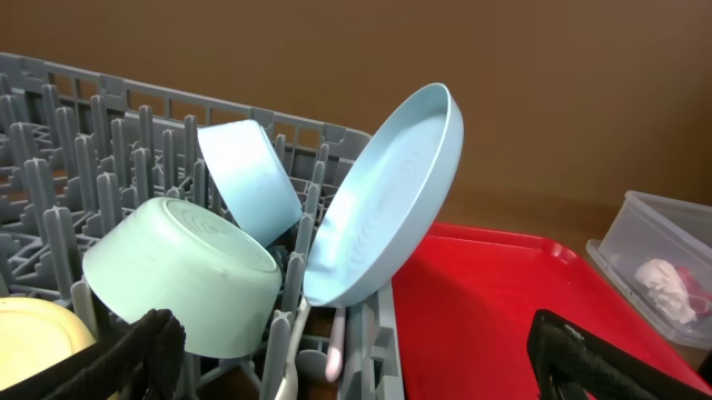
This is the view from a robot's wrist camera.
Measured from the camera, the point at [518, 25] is 54.4 cm away.
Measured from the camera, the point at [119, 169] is 38.6 cm away.
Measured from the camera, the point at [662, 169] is 71.1 cm away.
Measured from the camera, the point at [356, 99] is 57.6 cm away.
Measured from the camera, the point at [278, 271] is 23.9 cm away.
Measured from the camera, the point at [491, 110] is 61.0 cm away.
